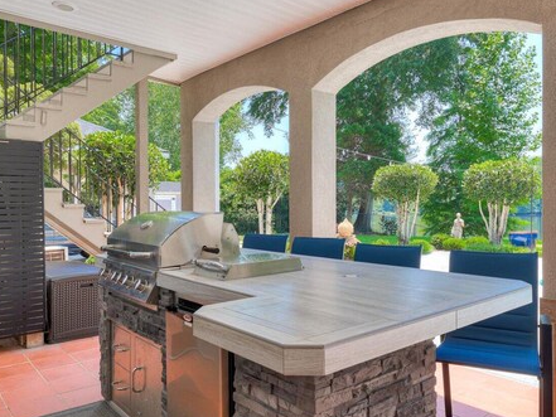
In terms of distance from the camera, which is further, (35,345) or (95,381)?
(35,345)

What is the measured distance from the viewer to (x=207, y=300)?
1.82 metres

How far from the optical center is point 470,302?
4.94 feet

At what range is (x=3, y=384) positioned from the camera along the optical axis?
11.6 feet

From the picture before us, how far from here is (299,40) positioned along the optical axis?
189 inches

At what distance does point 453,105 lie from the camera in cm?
1386

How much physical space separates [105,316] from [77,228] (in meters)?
3.11

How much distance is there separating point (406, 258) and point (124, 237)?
1.71 meters

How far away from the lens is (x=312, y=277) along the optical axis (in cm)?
211

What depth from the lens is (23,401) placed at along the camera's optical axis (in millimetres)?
3229

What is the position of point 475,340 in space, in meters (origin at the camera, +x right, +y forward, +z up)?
(1.11, 2.41, -0.74)

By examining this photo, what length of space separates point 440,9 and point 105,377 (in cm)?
370

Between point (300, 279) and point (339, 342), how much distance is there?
98 centimetres

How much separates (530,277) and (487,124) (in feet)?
38.8

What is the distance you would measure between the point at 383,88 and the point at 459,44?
107 inches

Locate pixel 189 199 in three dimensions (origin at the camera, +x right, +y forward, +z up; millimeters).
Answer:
(-1319, 6809, 132)

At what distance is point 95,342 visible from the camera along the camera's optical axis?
15.0 ft

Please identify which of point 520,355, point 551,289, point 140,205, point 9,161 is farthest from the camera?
point 140,205

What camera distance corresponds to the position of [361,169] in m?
15.0

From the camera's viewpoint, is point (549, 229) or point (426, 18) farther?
point (426, 18)

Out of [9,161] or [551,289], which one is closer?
[551,289]

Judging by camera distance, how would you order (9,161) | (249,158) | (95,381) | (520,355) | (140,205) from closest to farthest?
(520,355) < (95,381) < (9,161) < (140,205) < (249,158)

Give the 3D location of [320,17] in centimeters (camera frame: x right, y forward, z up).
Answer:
(43, 441, 190)
